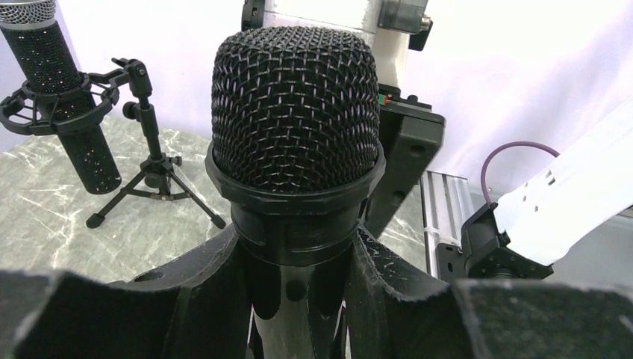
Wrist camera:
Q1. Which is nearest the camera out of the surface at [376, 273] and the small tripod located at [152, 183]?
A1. surface at [376, 273]

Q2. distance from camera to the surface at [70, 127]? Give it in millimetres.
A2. 287

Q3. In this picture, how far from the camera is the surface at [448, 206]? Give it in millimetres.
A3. 570

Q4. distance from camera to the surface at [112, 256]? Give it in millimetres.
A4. 411

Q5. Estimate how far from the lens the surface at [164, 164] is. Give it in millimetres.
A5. 436

